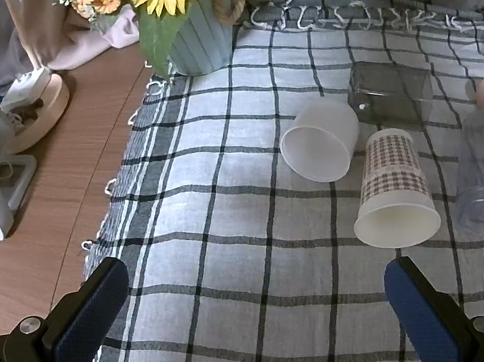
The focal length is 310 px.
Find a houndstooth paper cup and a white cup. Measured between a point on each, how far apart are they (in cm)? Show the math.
Houndstooth paper cup: pixel (397, 210), depth: about 21.9 cm
White cup: pixel (317, 145), depth: about 28.1 cm
Gap in the image plane: about 7.3 cm
Depth gap = 28.1 - 21.9 = 6.2 cm
Distance = sqrt(gap in the image plane^2 + depth gap^2) = sqrt(7.3^2 + 6.2^2) = 9.6 cm
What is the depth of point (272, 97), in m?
0.397
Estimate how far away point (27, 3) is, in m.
0.425
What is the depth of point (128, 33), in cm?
54.3
